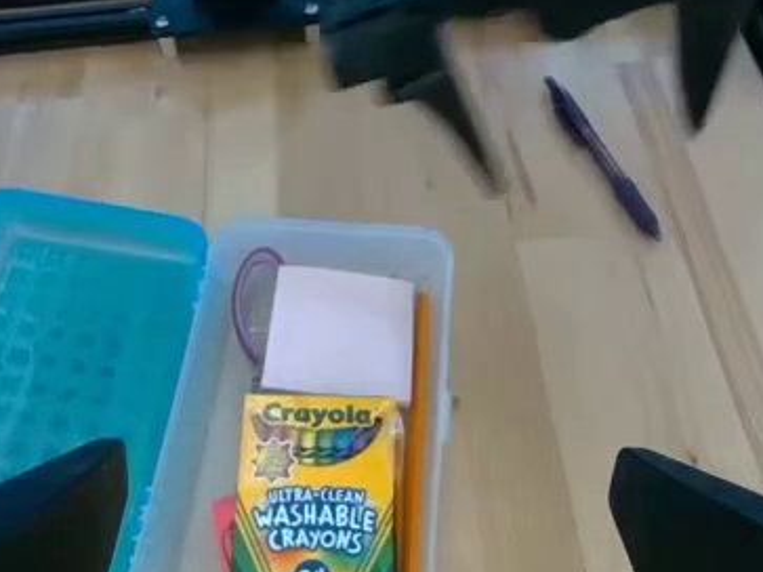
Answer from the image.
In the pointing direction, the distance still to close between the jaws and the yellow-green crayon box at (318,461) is 174 mm.
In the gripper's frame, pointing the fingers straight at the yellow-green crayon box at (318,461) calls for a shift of 6 mm left and 91 mm down.
